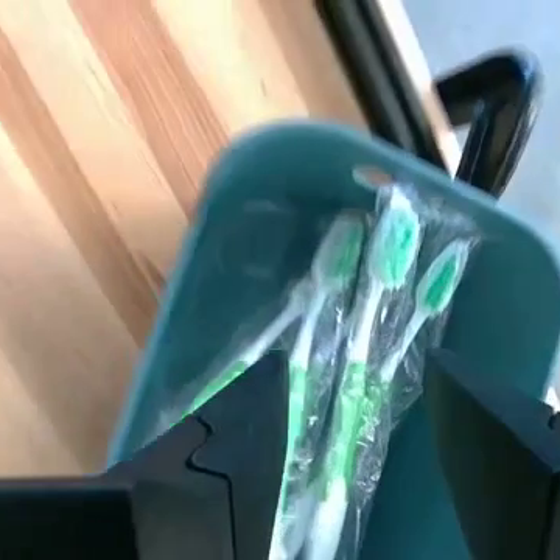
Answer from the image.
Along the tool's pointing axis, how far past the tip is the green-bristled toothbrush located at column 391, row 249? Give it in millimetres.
77 mm
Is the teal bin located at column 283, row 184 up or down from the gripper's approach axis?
up
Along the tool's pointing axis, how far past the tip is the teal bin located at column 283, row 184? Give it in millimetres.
103 mm
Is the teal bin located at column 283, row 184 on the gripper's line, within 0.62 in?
no
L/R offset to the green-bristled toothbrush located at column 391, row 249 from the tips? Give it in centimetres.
right 1.6 cm
